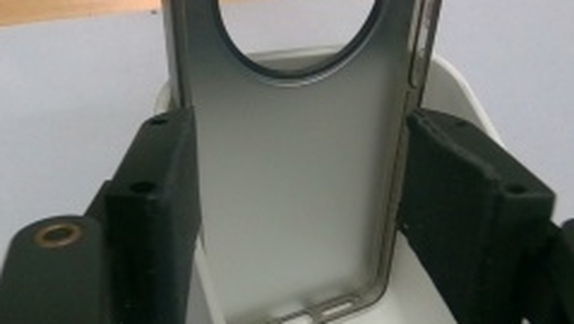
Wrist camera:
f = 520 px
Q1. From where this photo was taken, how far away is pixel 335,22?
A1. 31.1 cm.

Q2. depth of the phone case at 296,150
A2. 16.6 cm from the camera.

